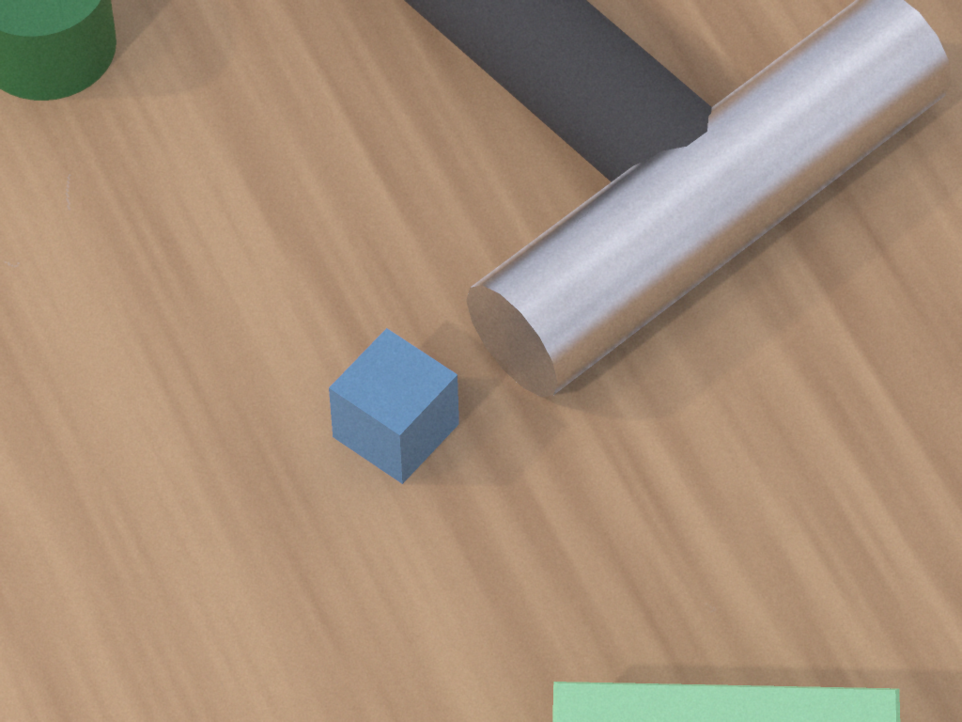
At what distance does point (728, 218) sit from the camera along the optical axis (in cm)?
82.1

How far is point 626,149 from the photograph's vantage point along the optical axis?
0.831m

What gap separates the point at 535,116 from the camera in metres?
0.862

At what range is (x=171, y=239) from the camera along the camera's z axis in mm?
846

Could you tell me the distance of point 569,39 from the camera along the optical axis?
33.09 inches

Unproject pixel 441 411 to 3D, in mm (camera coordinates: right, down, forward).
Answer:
(-8, 10, 808)

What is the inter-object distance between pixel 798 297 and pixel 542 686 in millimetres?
104

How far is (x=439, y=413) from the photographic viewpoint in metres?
0.808

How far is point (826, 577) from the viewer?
79.9cm

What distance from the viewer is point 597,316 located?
0.808 meters

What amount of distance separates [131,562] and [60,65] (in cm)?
11.6

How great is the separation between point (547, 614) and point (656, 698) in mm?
44

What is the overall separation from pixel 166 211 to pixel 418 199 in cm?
5.2

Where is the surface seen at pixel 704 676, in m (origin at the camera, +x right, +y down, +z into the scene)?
(0.043, 0.060, 0.787)

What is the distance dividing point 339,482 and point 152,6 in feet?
0.418

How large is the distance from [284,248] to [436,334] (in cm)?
3.8

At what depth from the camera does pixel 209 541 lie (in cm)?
80.5

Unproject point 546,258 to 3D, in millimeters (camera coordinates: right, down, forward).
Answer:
(13, -20, 809)
